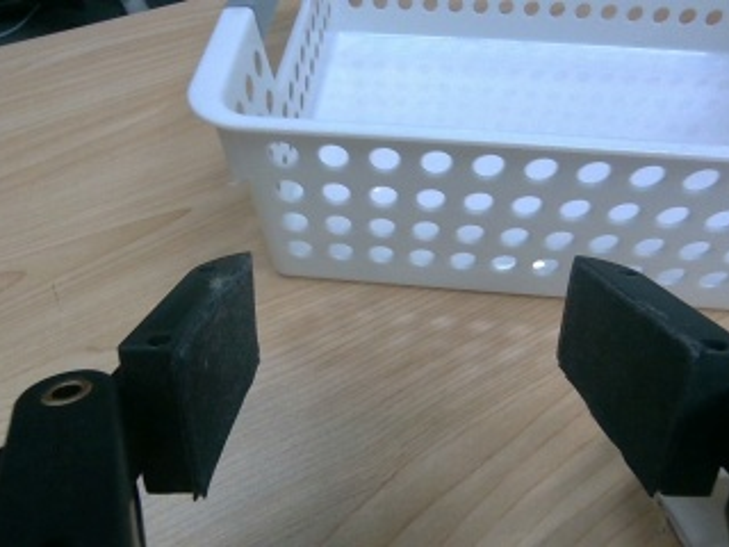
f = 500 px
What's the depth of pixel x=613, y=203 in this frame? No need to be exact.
Depth: 14 cm.

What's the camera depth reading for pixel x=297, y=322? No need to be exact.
Around 19 cm.

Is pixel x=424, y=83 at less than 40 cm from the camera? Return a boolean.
True

